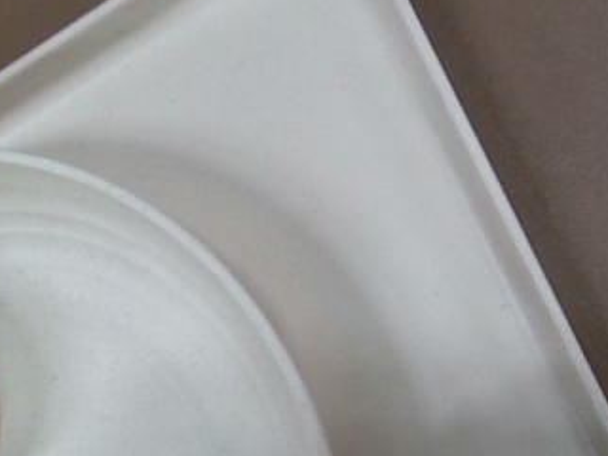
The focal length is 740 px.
At which pixel can you see any tray, and how far away, in centimetres?
(x=398, y=228), 17.6 cm
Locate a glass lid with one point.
Not found.
Check whether the distance from the camera to the surface at (x=337, y=382) exceeds 36 cm. Answer yes or no.
No.
i need the depth for the plate at (x=113, y=418)
19.5 cm.
Less than 10 cm from the camera: is that where the surface at (x=470, y=403) is? Answer yes or no.
No.
